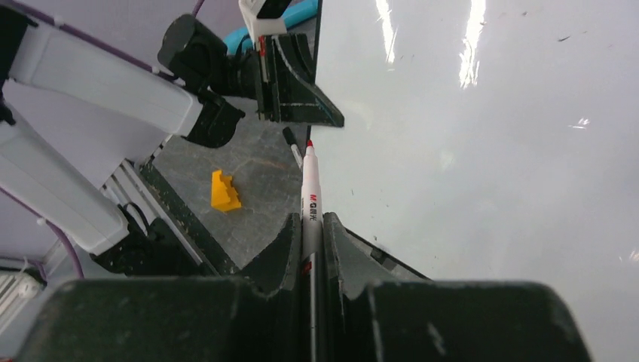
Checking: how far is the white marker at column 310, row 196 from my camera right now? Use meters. about 0.152m
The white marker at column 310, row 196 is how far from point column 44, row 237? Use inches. about 31.6in
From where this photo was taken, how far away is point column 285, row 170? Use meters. about 0.538m
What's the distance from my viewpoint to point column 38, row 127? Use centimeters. about 59.2cm
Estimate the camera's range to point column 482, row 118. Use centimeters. about 27.0cm
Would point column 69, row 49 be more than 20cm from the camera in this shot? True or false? true
